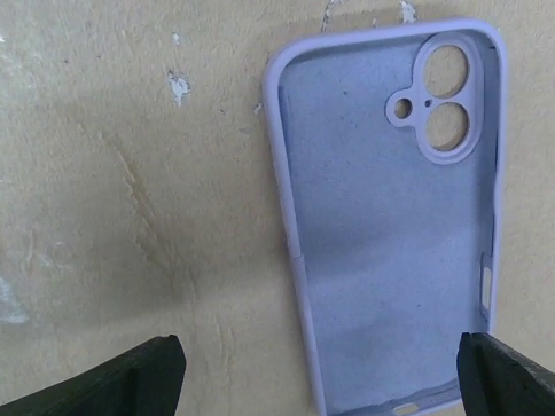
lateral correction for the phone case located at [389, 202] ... right 2.2cm
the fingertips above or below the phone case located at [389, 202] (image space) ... below
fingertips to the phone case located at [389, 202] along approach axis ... 5.0cm
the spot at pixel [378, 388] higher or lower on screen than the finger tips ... lower
